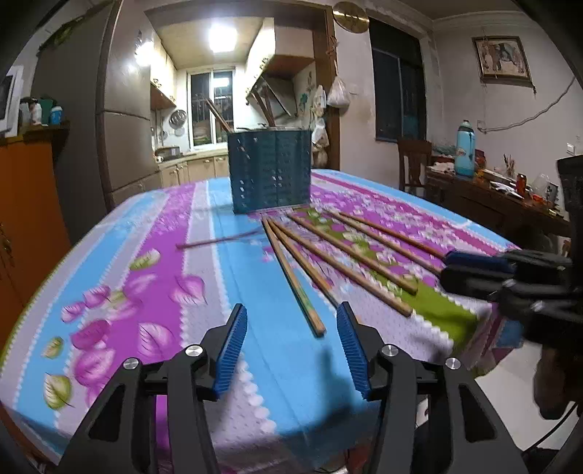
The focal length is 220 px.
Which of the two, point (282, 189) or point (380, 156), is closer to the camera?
point (282, 189)

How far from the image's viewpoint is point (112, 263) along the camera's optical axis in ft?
0.756

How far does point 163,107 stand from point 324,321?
3647 millimetres

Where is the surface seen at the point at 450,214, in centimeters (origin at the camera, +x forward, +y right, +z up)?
(37.8, 33.5, 7.0)

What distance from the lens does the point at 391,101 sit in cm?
158.5

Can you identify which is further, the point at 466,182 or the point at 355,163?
the point at 355,163

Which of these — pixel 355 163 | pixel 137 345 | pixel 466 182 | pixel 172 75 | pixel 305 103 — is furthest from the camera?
pixel 172 75

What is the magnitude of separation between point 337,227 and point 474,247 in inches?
8.58

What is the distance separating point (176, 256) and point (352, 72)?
185.4cm

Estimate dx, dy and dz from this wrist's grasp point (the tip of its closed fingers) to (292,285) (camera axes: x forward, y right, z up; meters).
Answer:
(0.065, 0.002, 0.002)

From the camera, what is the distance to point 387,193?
50.8 cm

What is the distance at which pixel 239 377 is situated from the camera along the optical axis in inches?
4.52

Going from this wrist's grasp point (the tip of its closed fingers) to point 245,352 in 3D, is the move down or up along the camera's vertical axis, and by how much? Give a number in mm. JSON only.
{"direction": "down", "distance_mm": 32}

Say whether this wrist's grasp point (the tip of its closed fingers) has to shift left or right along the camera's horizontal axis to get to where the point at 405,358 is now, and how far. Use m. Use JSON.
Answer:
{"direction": "right", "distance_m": 0.042}

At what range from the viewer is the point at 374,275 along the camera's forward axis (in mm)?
206

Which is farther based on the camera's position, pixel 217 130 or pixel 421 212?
pixel 217 130

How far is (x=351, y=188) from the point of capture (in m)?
0.541

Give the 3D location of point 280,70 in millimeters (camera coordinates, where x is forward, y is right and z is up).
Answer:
(1755, -100, 1805)

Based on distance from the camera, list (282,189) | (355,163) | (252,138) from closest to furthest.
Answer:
(252,138), (282,189), (355,163)

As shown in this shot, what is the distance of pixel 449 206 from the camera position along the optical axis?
3.207 ft

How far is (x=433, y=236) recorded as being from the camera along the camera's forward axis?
28.3cm

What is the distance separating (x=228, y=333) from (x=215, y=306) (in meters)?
0.089

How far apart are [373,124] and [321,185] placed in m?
1.444

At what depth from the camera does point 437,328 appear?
0.137 metres

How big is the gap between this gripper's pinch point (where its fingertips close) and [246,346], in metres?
0.042

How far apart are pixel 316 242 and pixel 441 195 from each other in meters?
1.136

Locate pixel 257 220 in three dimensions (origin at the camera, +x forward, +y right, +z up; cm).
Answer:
(34.5, -5.1, 4.3)
